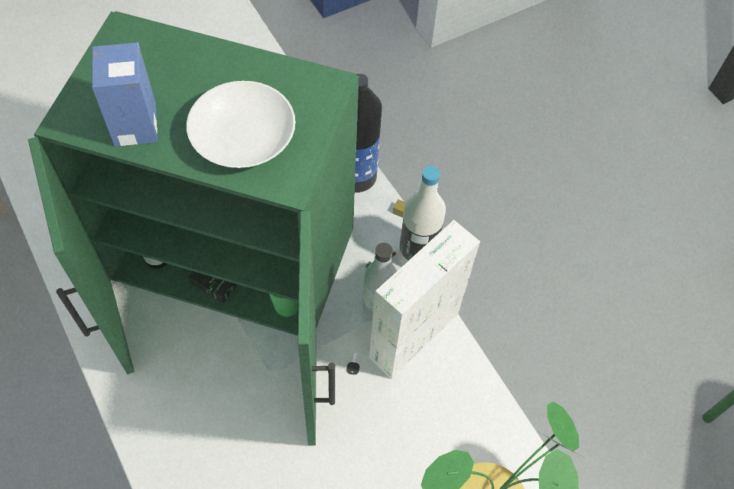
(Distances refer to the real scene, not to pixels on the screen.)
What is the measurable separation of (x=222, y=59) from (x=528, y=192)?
1454 mm

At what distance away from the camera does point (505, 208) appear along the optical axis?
2566 millimetres

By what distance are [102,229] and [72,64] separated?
58.9cm

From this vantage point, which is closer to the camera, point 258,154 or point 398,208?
point 258,154

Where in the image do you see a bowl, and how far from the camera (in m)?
[241, 124], 1.280 m

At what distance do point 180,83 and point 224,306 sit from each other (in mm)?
494

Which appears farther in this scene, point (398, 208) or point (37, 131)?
point (398, 208)

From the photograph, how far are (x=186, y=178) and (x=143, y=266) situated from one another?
501mm

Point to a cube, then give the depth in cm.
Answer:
(399, 208), 175.2 cm

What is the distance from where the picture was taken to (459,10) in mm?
2778

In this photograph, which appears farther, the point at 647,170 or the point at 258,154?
the point at 647,170

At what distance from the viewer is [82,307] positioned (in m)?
1.647

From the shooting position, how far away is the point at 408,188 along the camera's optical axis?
259.1cm

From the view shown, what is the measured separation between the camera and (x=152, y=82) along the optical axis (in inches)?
51.92

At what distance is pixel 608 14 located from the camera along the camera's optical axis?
2.973 m

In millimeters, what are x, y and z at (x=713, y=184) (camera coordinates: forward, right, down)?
(2635, 1078, -187)

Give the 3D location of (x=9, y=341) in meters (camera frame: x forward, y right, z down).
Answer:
(2.306, -0.972, 0.263)

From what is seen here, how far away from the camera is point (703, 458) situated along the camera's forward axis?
221.0 cm

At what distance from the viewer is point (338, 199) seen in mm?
1471
